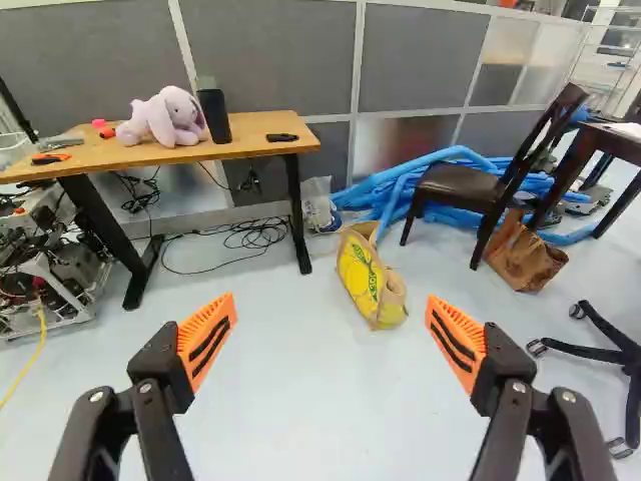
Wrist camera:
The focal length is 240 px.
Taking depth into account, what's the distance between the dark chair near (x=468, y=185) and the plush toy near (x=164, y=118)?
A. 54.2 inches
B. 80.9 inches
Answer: A
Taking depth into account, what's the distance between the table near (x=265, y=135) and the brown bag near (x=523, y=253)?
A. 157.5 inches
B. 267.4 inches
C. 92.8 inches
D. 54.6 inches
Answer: D
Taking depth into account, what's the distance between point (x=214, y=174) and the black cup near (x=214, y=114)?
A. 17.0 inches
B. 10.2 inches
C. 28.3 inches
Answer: C
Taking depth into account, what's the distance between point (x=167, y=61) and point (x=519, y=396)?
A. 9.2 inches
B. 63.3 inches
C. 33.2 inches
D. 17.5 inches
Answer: B
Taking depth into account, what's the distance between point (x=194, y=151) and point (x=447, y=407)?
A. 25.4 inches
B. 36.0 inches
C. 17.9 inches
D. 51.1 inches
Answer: D
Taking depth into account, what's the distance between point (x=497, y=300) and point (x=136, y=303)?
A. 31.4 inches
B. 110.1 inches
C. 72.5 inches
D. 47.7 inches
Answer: C
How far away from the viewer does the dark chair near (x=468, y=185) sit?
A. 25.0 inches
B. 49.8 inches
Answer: B
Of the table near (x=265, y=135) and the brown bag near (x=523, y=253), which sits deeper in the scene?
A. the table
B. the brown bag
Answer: B
